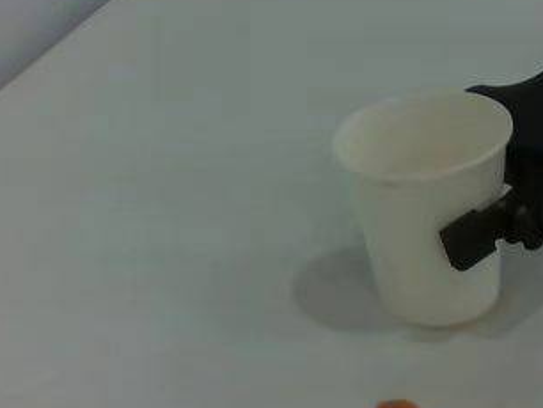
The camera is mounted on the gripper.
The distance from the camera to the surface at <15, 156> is 0.64 m.
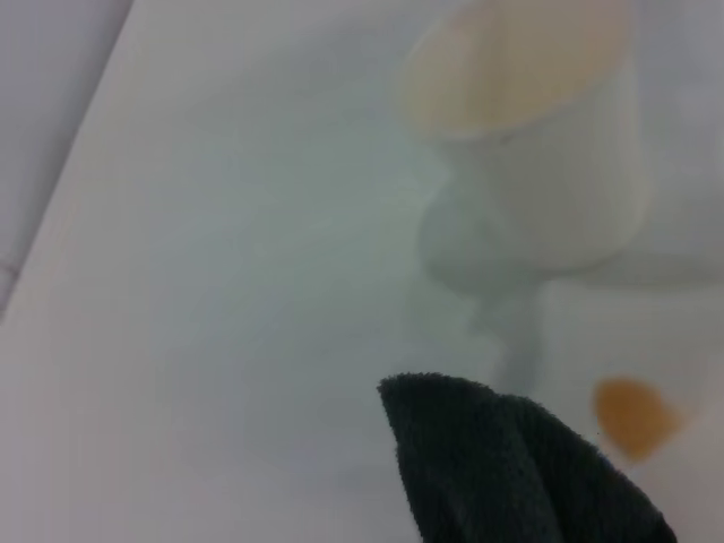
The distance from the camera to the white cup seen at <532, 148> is 0.20 m.
